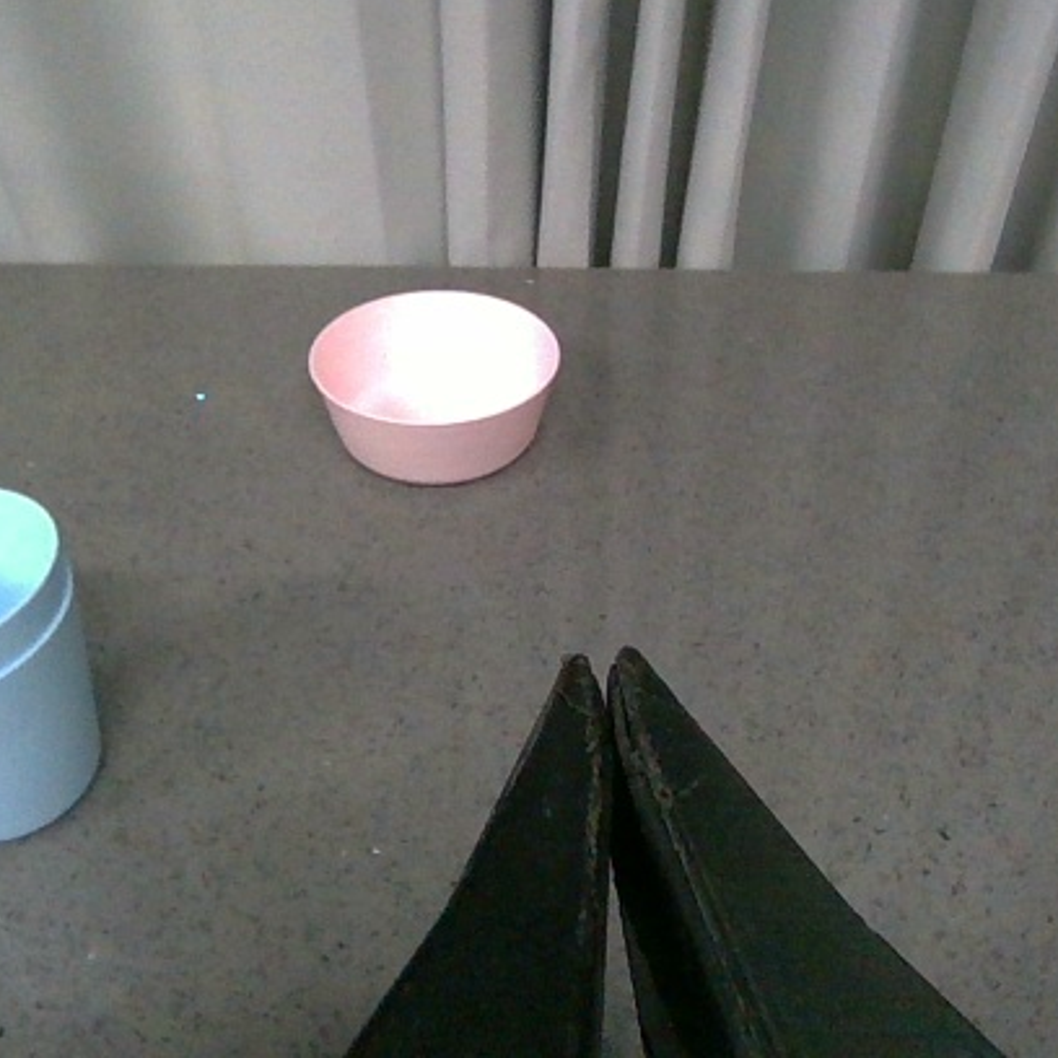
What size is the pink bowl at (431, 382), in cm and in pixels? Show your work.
Physical size ≈ 11.2 cm
Edge pixels: (317, 387), (551, 387)
Size in the image = 551 - 317 = 234 px
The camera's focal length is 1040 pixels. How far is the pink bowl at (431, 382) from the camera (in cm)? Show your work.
Distance from the camera = focal length × physical size / size in the image = 1040 × 11.2 / 234 = 49.8 cm
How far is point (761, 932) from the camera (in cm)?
6.4
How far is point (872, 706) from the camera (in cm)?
38.1
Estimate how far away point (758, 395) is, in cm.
55.5
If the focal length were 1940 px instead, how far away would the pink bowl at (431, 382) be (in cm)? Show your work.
Distance from the camera = focal length × physical size / size in the image = 1940 × 11.2 / 234 = 92.9 cm
